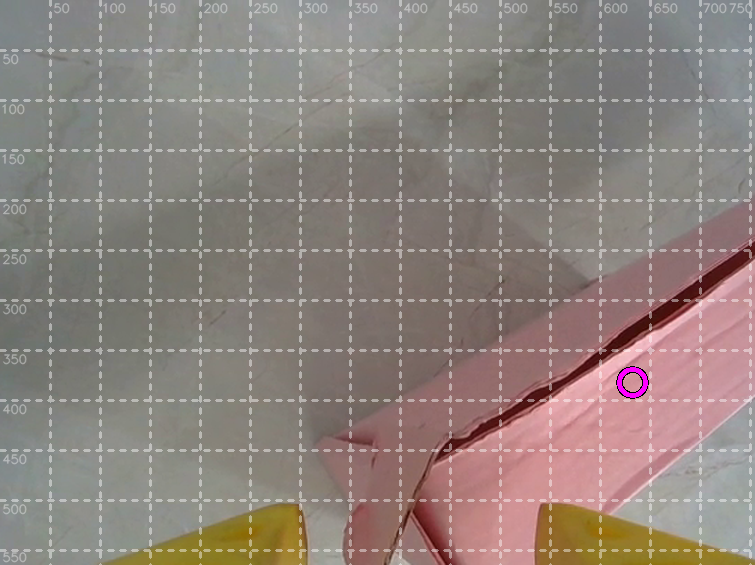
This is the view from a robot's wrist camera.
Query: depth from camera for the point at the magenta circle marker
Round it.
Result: Roughly 0.14 m from the viewpoint.
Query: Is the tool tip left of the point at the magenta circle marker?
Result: Yes.
